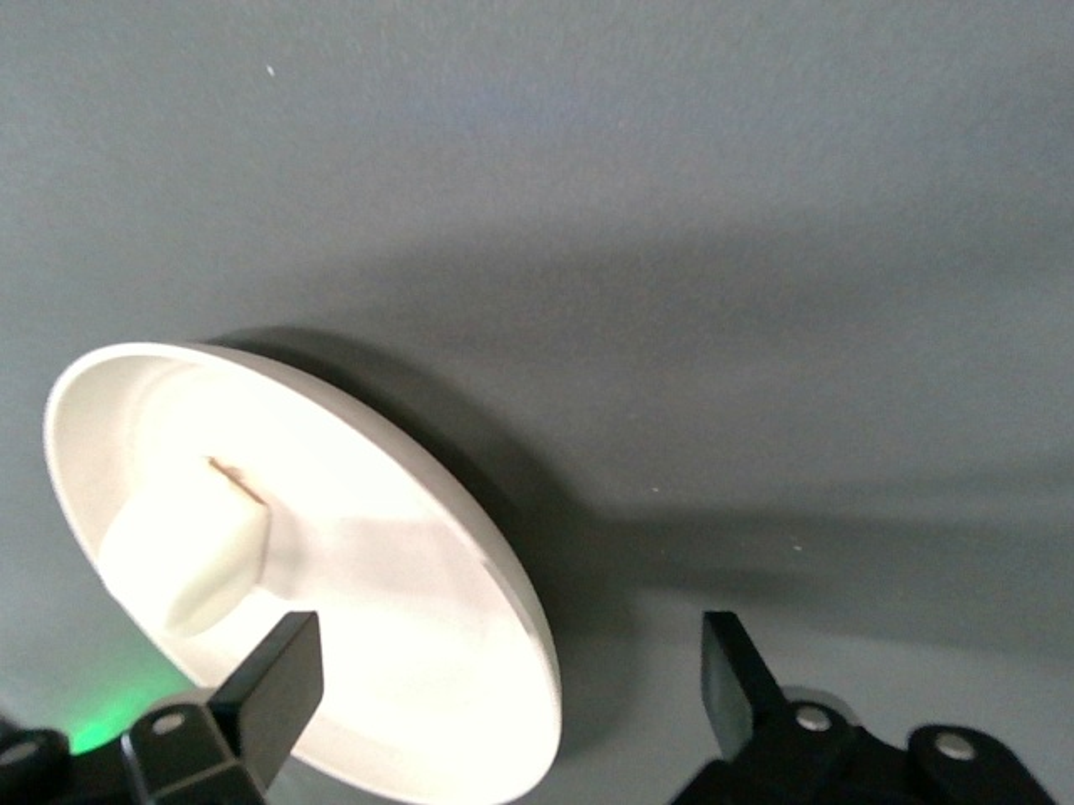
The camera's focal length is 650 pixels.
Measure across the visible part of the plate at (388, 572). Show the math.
Physical size ~ 18.4 cm
Edge pixels: (55, 382), (558, 743)
Size in the image = sqrt((558 - 55)**2 + (743 - 382)**2) = 619 px
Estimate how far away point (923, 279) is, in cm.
11.8
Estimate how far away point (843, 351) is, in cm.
13.0
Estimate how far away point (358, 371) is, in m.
0.183
